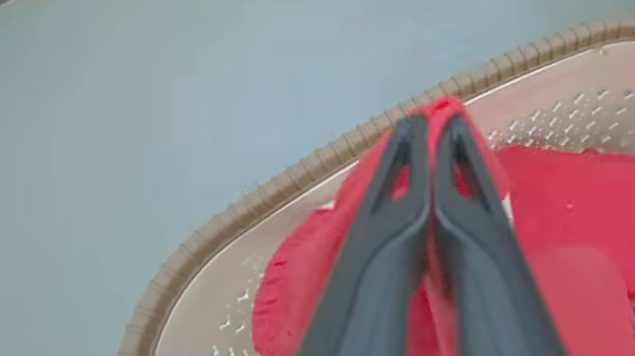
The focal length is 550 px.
In this image, the depth of pixel 58,46 is roughly 43.7 centimetres.
From where the picture was taken, pixel 312,58 is about 39.7 centimetres away.
Along the camera's viewing axis, pixel 229,83 is 40.1 centimetres out.
Measured from the camera, pixel 81,191 is 39.3 centimetres away.
The range from the camera to pixel 277,75 is 39.8 centimetres.
As the crow flies, pixel 312,58 to pixel 58,46 is 19.5 centimetres.
Pixel 101,195 is at a depth of 38.9 centimetres.
